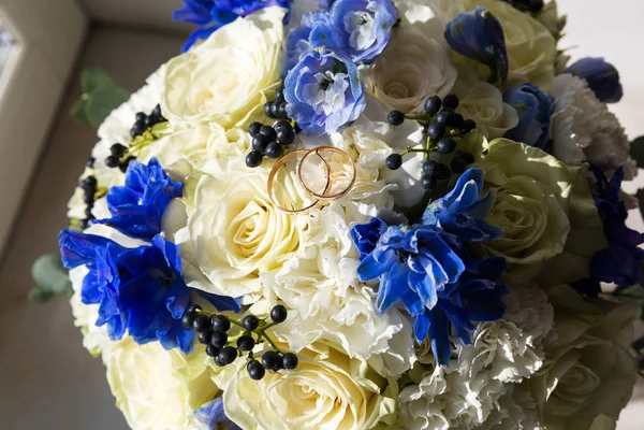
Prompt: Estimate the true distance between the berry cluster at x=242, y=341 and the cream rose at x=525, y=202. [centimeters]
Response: 10.5 cm

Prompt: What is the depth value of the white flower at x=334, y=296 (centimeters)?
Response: 29.4 cm

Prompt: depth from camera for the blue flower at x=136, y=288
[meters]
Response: 0.304 m

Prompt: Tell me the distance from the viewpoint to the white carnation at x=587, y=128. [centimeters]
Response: 34.1 cm

